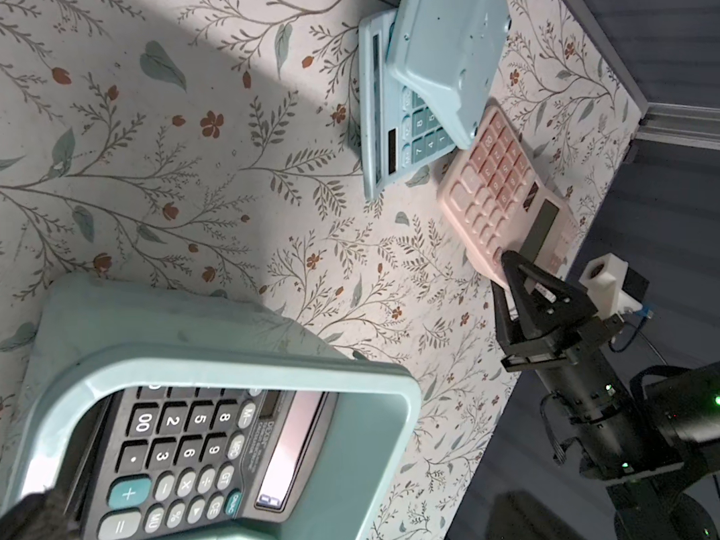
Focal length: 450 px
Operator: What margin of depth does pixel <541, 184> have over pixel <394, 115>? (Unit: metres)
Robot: 0.186 m
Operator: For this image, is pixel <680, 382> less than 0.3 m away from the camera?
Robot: no
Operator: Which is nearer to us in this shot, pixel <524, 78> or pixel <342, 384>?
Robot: pixel <342, 384>
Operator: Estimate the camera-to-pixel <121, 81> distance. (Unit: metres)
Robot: 0.233 m
